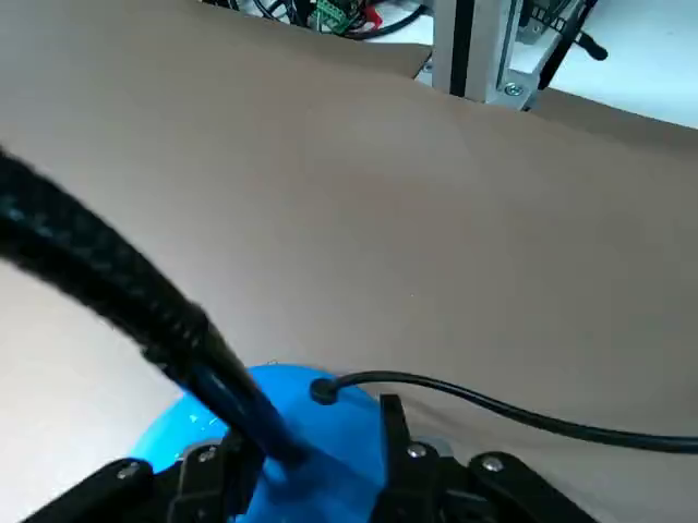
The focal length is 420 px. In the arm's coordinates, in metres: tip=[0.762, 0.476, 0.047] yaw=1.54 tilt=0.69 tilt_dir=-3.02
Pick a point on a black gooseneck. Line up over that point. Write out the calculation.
Black gooseneck: pixel (224, 372)
Where the gripper would land: (336, 422)
Gap right in the image ≈ -0.004 m
Gap up in the image ≈ -0.012 m (measured in the arm's xy plane; from this camera angle, the point appears above the landing spot)
Image right, in the arm's axes = (cos(yaw), sin(yaw)) = (cos(1.54), sin(1.54)) = (0.031, 1.000)
Image up, in the arm's axes = (-sin(yaw), cos(yaw)) = (-1.000, 0.031)
Move = gap right * image right + gap up * image up = -0.004 * (0.031, 1.000) + (-0.012) * (-1.000, 0.031) = (0.012, -0.004) m
Goal = tip + move = (0.762, 0.476) + (0.012, -0.004) = (0.774, 0.472) m
Length of the move = sqrt(0.012^2 + (-0.004)^2) = 0.013 m
Lined up to begin with (within 0.02 m)? 0.013 < 0.02, so yes
